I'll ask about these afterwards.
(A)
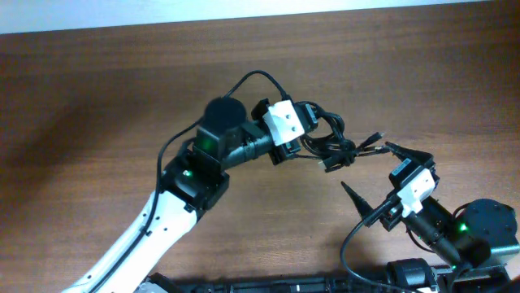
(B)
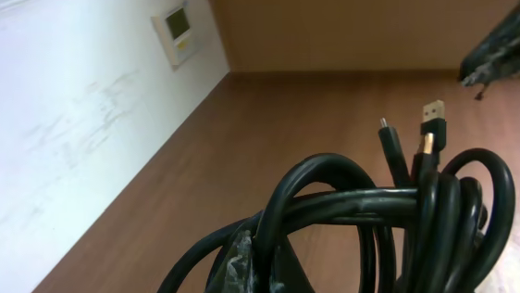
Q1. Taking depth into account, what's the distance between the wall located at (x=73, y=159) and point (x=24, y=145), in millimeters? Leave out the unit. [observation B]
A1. 82

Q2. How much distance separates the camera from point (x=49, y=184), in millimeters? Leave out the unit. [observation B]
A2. 505

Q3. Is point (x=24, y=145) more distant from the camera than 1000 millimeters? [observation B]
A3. No.

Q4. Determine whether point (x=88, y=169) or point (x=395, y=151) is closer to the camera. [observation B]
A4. point (x=395, y=151)

